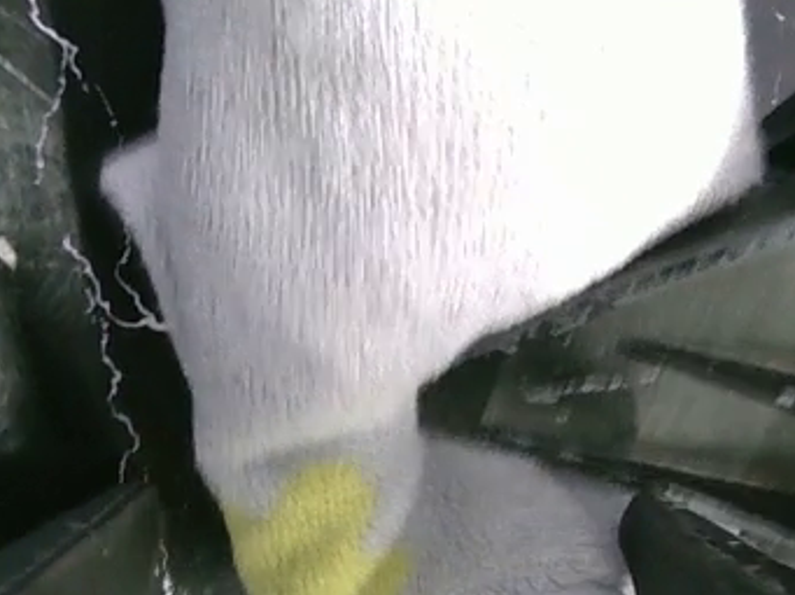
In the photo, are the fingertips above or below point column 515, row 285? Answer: below
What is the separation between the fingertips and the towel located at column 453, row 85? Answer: around 69 millimetres
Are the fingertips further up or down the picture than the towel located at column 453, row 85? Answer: down
